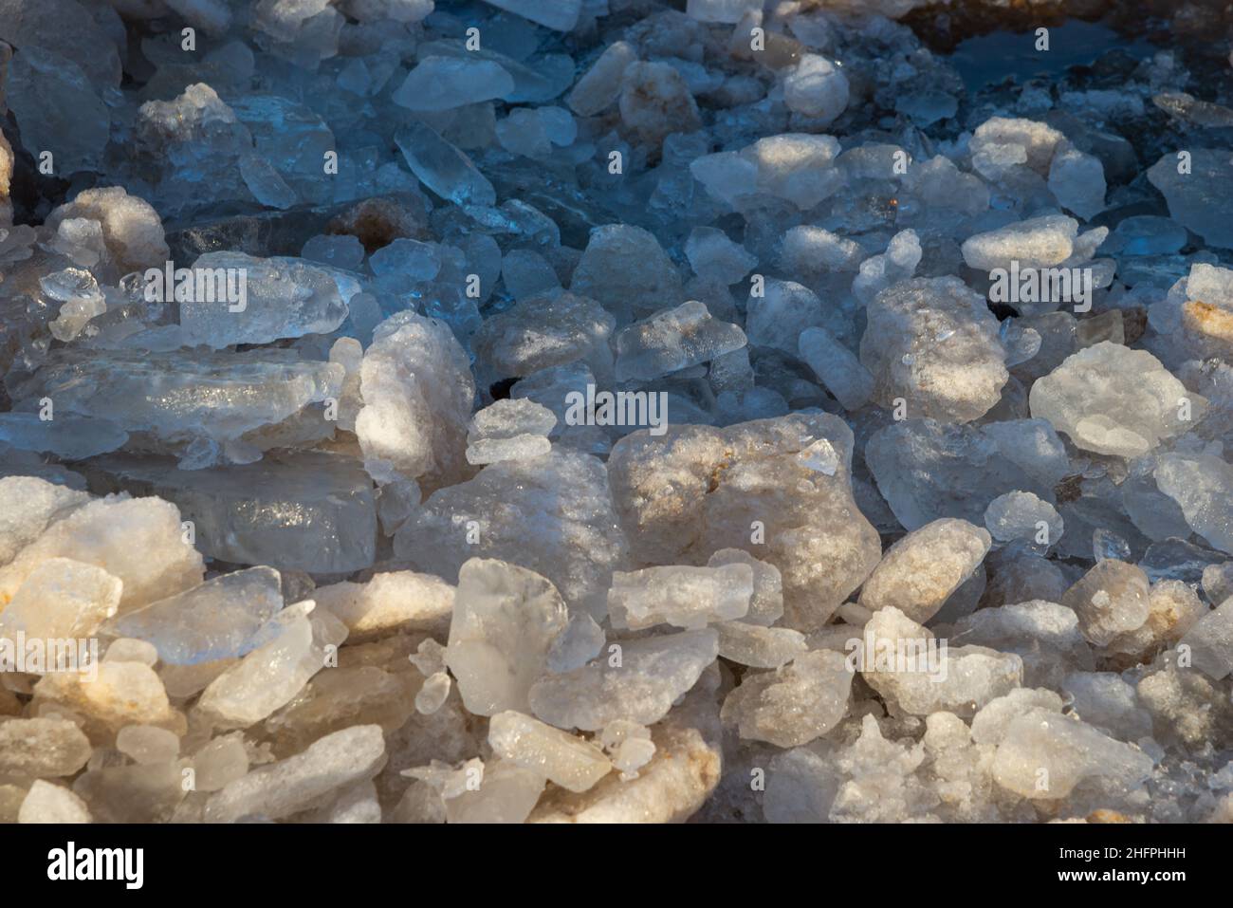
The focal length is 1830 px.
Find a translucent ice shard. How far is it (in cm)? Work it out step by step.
Position in the image: (751, 502)
Endpoints: (608, 463), (879, 545)
Apparent size = √((879 - 608)² + (545 - 463)²) = 283 px
True size ≈ 10.8 cm
Distance = focal length × true size / apparent size = 1830 × 10.8 / 283 = 69.8 cm
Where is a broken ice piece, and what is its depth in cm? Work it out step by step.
Position in the image: (627, 681)
Endpoints: (535, 713), (718, 649)
Apparent size = √((718 - 535)² + (713 - 649)²) = 194 px
True size ≈ 6.4 cm
Distance = focal length × true size / apparent size = 1830 × 6.4 / 194 = 60.4 cm
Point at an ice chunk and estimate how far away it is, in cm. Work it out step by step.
Position in the image: (184, 394)
Endpoints: (13, 391), (337, 397)
Apparent size = √((337 - 13)² + (397 - 391)²) = 324 px
True size ≈ 12.3 cm
Distance = focal length × true size / apparent size = 1830 × 12.3 / 324 = 69.5 cm
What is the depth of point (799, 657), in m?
0.635
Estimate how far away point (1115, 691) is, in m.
0.635
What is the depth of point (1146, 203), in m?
0.931
